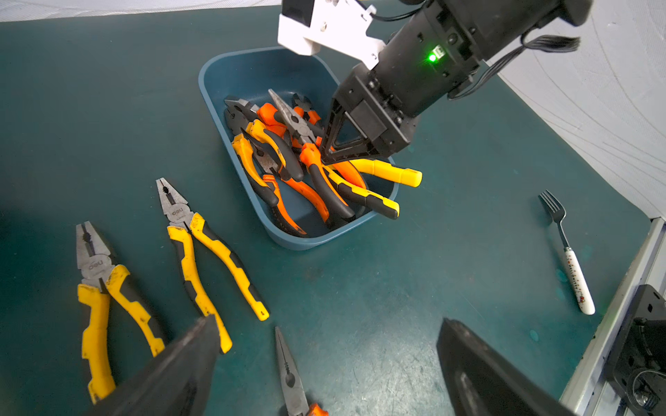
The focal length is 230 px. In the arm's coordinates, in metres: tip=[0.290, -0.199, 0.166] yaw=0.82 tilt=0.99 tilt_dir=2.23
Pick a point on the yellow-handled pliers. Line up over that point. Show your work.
Yellow-handled pliers: pixel (186, 221)
Where the gripper would land: (290, 335)
Gap right in the image ~ -0.115 m
Gap up in the image ~ 0.095 m
Image right, in the arm's axes = (cos(yaw), sin(yaw)) = (cos(0.82), sin(0.82)) = (0.682, 0.731)
Image up, in the arm's axes = (-sin(yaw), cos(yaw)) = (-0.731, 0.682)
Move = gap right * image right + gap up * image up = -0.115 * (0.682, 0.731) + 0.095 * (-0.731, 0.682) = (-0.148, -0.019) m
Goal = tip + move = (0.290, -0.199) + (-0.148, -0.019) = (0.142, -0.218) m
Length of the move = sqrt((-0.148)**2 + (-0.019)**2) = 0.149 m
Lined up before the move (within 0.02 m)? 0.149 >= 0.02, so no
